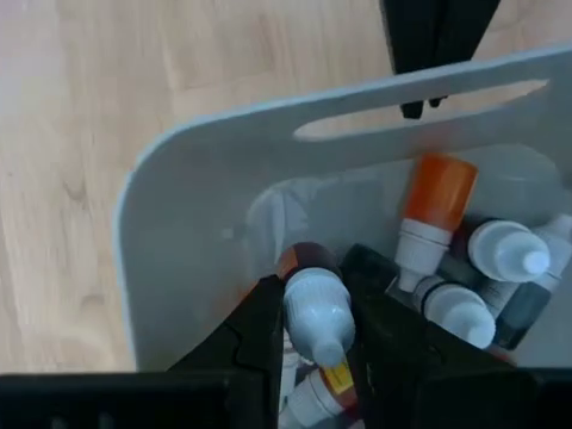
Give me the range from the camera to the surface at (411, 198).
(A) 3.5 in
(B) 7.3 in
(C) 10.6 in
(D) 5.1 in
(D) 5.1 in
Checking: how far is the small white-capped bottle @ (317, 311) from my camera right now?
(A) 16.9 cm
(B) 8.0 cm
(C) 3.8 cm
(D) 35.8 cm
(B) 8.0 cm
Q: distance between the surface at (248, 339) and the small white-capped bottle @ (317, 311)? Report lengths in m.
0.017 m.
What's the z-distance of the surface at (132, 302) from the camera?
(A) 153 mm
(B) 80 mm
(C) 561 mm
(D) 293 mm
(B) 80 mm
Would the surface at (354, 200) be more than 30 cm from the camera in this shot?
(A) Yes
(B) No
(B) No
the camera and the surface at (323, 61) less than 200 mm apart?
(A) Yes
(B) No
(A) Yes
